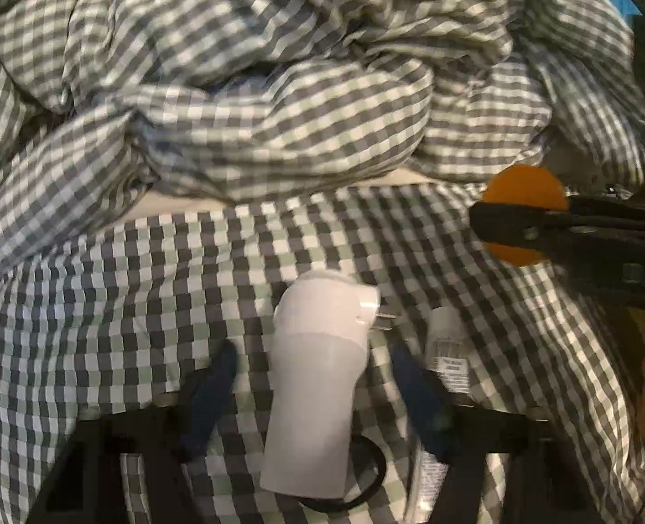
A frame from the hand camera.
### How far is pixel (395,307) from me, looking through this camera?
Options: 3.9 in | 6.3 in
6.3 in

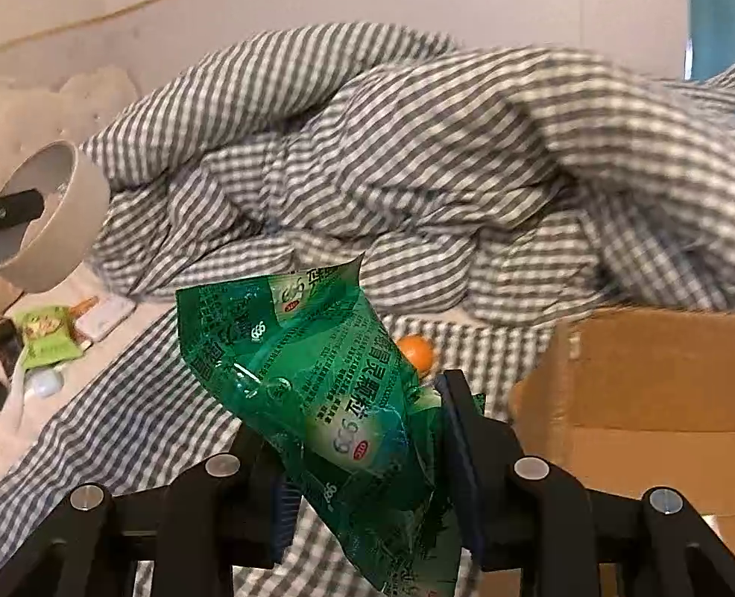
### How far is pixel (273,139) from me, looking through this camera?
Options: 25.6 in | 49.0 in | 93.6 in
25.6 in

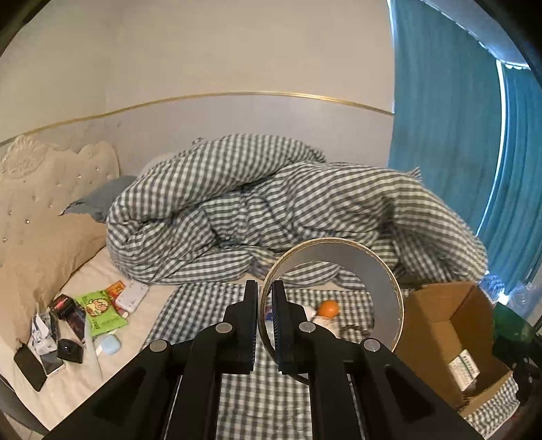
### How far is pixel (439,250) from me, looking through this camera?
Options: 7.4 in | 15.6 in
15.6 in

